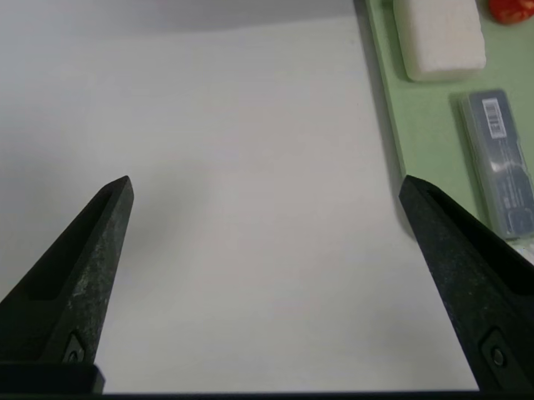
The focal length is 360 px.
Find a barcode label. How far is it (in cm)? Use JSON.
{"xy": [497, 129], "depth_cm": 29.8}
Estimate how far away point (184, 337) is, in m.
0.282
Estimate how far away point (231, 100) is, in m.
0.317
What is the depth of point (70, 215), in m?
0.298
